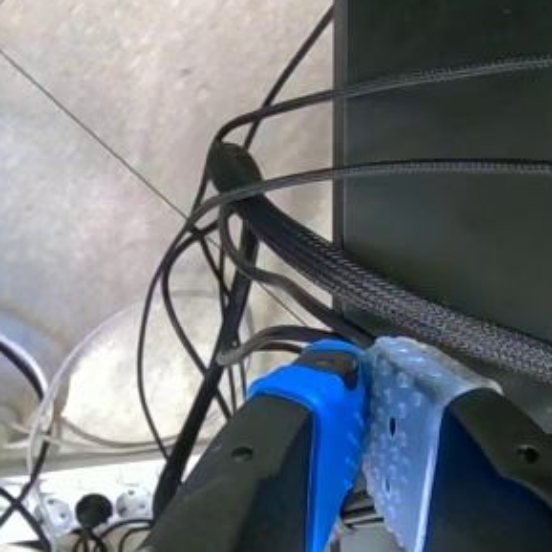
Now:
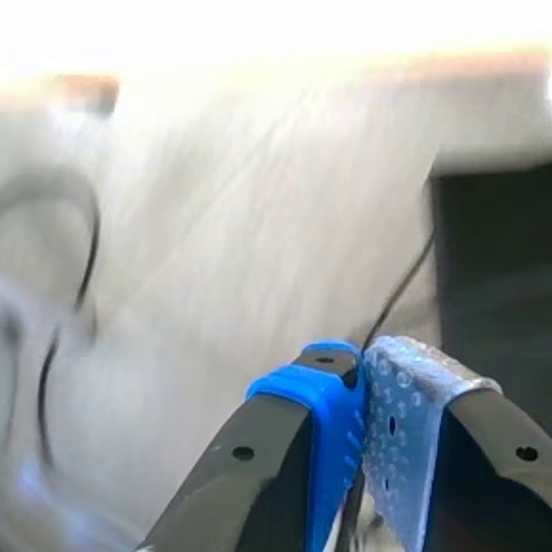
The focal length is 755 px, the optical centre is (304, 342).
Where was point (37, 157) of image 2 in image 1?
out of view
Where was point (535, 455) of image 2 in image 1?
on the gripper
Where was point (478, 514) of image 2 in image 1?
on the gripper
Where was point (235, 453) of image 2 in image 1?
on the gripper
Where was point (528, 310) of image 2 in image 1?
[455, 103]
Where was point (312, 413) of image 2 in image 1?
on the gripper
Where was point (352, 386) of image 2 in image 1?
on the gripper
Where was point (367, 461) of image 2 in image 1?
on the gripper
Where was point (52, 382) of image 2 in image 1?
out of view
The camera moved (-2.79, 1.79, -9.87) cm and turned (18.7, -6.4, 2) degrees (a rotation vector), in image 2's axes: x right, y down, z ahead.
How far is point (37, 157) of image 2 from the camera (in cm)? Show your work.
Match in image 1: out of view, so can't triangulate
Depth by eye ≈ 92.5 cm
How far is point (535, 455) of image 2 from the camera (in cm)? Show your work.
Match in image 1: it moves with the camera, so can't triangulate
Depth by eye ≈ 8.6 cm
